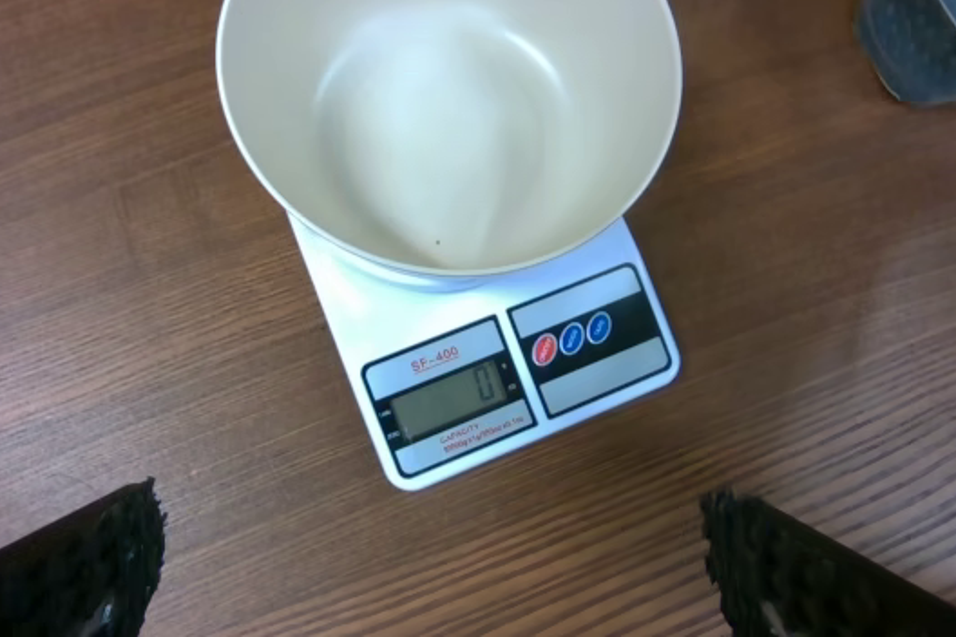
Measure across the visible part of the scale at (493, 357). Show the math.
Actual span ≈ 15.0 cm
Edge pixels: (342, 358), (636, 250)
Span in pixels = √((636 - 342)² + (358 - 250)²) = 313 px
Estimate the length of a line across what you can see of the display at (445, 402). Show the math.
Actual span ≈ 5.2 cm
Edge pixels: (397, 422), (501, 379)
Span in pixels = √((501 - 397)² + (422 - 379)²) = 113 px
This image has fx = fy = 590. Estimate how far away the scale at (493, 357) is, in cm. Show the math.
Distance = focal length × actual span / span in pixels = 590 × 15.0 / 313 = 28.3 cm
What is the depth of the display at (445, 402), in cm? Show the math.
Distance = focal length × actual span / span in pixels = 590 × 5.2 / 113 = 27.2 cm
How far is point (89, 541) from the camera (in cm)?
7.7
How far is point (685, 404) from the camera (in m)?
0.298
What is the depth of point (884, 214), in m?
0.326
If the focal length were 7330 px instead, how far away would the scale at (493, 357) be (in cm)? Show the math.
Distance = focal length × actual span / span in pixels = 7330 × 15.0 / 313 = 351.3 cm
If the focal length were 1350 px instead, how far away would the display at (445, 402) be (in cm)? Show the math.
Distance = focal length × actual span / span in pixels = 1350 × 5.2 / 113 = 62.1 cm
